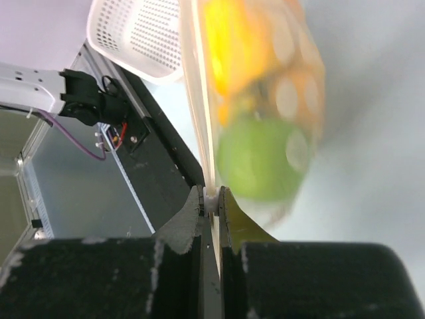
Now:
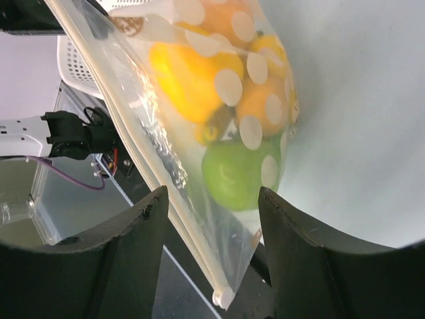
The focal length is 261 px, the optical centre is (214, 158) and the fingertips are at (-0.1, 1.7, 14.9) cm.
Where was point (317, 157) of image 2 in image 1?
[333, 171]
